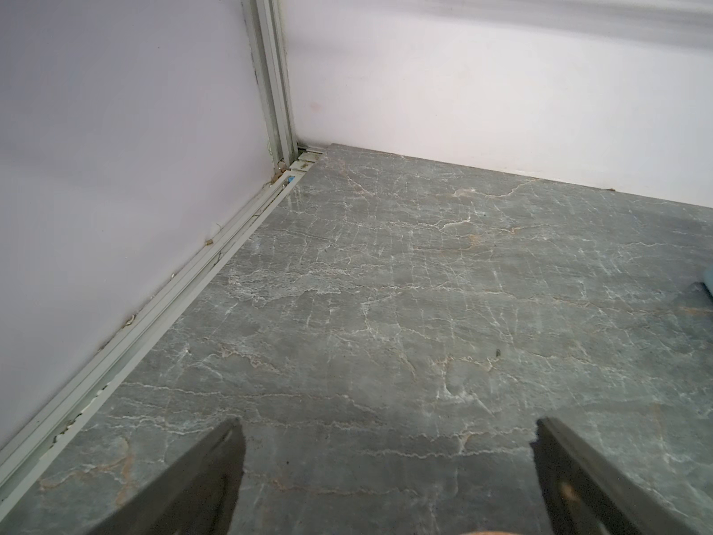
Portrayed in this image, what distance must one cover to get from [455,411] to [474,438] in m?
0.018

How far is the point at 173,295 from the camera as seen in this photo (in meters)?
0.311

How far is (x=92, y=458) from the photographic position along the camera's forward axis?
0.596 ft

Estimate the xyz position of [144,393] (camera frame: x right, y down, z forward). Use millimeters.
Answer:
(-132, 74, 205)

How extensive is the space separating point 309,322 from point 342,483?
10.4cm

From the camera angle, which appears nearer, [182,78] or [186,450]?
[186,450]

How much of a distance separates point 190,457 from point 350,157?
1.301 feet

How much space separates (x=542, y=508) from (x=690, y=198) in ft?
1.438

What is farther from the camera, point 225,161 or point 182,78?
point 225,161

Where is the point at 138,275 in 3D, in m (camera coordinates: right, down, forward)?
(-0.199, 0.007, 0.301)

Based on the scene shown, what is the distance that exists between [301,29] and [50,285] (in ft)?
1.193

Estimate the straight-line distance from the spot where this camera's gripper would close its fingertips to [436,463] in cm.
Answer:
10.0

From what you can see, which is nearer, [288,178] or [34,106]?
[34,106]

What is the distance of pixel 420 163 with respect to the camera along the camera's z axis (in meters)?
0.417

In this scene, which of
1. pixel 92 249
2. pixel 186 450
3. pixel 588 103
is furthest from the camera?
pixel 588 103

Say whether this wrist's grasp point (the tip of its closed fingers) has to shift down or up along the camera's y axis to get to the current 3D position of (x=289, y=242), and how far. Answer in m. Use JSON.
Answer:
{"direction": "up", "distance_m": 0.073}

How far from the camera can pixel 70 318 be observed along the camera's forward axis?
0.254 m

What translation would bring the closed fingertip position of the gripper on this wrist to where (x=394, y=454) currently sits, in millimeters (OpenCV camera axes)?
(13, 52, 78)

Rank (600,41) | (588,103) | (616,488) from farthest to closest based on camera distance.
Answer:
(588,103)
(600,41)
(616,488)

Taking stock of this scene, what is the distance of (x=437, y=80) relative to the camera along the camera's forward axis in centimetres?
36.9

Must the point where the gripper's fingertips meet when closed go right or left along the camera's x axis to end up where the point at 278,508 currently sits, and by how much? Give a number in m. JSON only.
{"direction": "left", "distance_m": 0.049}

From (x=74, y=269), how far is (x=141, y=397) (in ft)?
0.392

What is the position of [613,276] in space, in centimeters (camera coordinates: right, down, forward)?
(24.3, 0.8, 26.0)

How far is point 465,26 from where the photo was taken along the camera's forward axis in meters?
0.330

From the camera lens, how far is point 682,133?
315 millimetres

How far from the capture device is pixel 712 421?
174mm

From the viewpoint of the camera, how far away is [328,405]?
7.65 inches
